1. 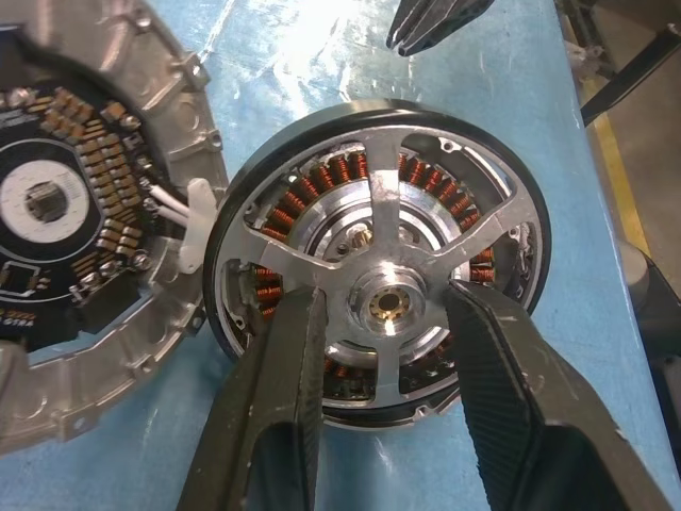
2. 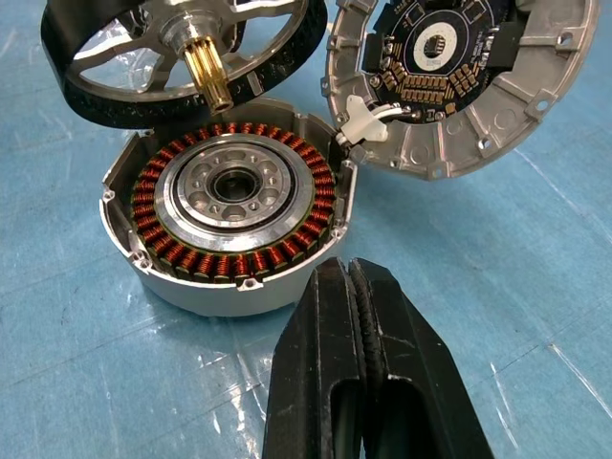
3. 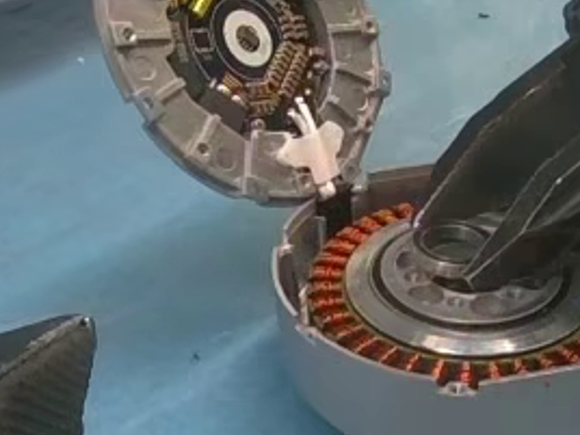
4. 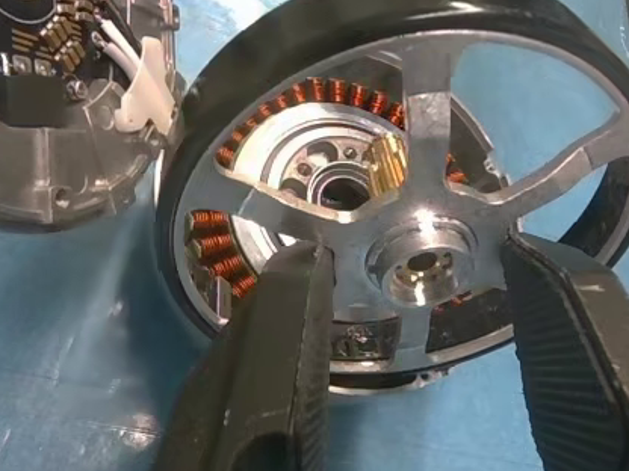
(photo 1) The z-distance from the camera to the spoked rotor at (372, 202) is 4 inches.
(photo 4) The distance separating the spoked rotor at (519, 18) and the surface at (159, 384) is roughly 5 inches.
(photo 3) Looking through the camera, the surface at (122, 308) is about 10 inches away.
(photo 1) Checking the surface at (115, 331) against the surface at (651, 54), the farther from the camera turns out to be the surface at (651, 54).
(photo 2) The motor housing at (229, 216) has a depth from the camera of 5 inches.
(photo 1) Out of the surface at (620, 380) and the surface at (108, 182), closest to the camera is the surface at (108, 182).
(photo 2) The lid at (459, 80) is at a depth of 5 inches.
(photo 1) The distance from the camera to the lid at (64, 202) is 4 inches.
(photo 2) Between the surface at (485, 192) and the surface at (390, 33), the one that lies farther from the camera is the surface at (485, 192).
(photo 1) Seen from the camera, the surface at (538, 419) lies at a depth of 2 inches.
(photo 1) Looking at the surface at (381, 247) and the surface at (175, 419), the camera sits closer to the surface at (381, 247).
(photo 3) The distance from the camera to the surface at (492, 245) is 8 inches.
